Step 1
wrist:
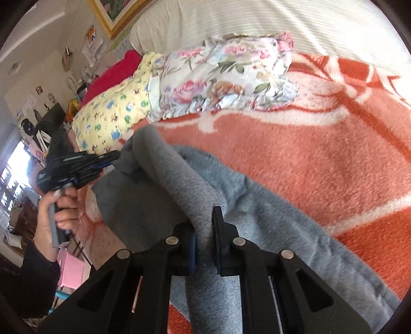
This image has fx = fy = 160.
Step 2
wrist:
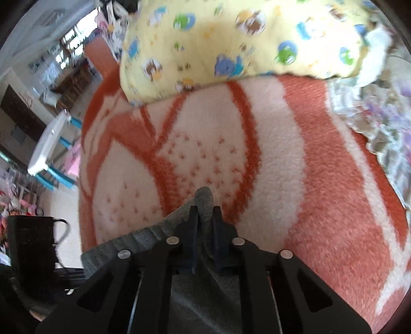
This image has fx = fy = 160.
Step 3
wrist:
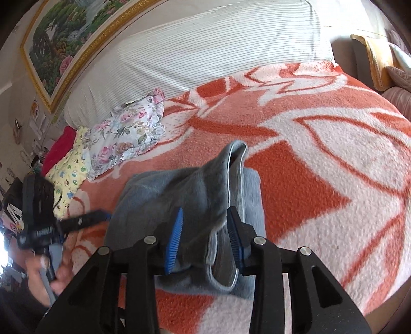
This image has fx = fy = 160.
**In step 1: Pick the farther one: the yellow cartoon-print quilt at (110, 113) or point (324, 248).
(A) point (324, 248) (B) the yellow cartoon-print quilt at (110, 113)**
B

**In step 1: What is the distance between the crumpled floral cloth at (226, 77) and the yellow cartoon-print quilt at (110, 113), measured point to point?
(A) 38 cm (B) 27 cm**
A

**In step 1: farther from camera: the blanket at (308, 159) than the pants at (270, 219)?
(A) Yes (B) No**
A

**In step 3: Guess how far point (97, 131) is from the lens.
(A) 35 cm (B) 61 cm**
B

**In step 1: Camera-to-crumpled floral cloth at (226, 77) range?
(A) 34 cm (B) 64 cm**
A

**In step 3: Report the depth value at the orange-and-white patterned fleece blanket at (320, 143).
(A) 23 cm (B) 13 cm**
A

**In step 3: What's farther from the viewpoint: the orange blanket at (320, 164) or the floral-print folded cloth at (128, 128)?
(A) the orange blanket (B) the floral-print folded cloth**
B

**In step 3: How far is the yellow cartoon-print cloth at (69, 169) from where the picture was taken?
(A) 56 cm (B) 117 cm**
A

